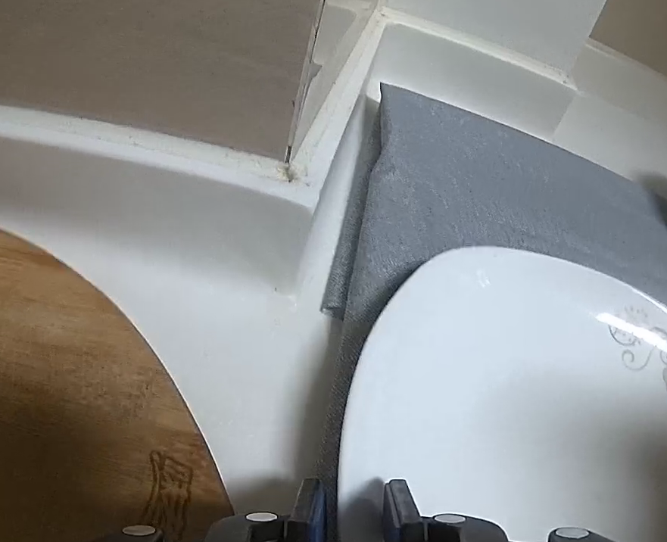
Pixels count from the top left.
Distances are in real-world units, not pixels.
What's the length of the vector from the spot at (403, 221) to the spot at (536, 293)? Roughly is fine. ~3 inches
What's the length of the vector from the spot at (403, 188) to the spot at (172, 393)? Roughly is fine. ~6 inches
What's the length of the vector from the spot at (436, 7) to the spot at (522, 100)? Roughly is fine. ~4 inches
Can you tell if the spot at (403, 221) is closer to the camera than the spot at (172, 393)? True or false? false
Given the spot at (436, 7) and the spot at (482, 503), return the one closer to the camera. the spot at (482, 503)
